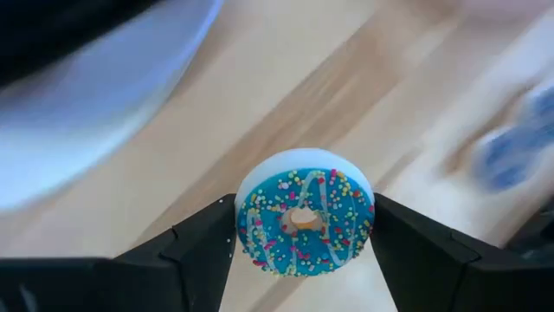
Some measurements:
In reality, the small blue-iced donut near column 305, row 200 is 45 mm wide.
